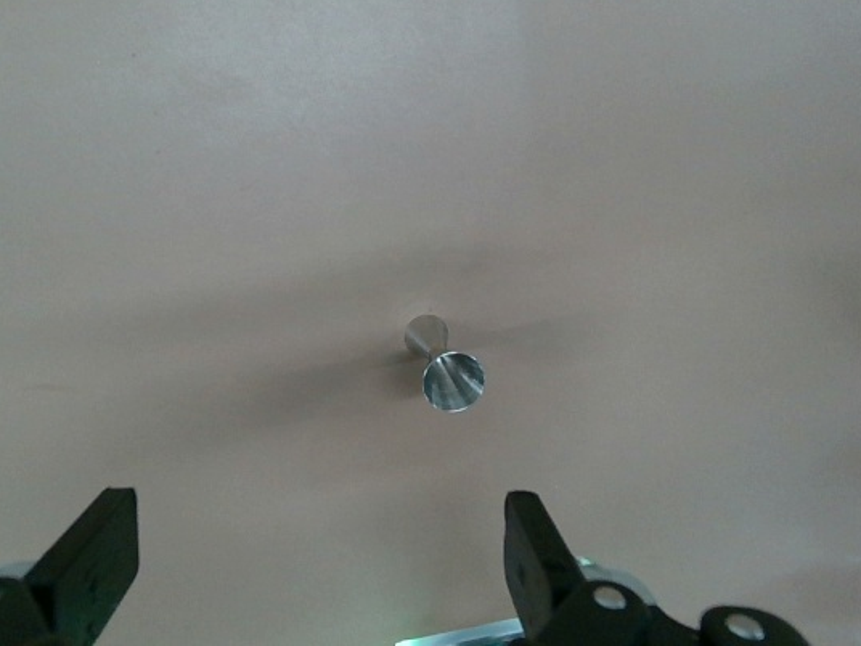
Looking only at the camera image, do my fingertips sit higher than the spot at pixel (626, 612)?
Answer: yep
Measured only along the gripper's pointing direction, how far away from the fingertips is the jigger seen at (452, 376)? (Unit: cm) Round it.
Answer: 30
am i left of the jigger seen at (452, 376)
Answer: yep
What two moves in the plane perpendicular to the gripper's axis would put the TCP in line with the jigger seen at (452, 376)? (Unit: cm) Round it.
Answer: right by 8, then down by 5
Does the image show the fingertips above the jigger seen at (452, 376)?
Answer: nope
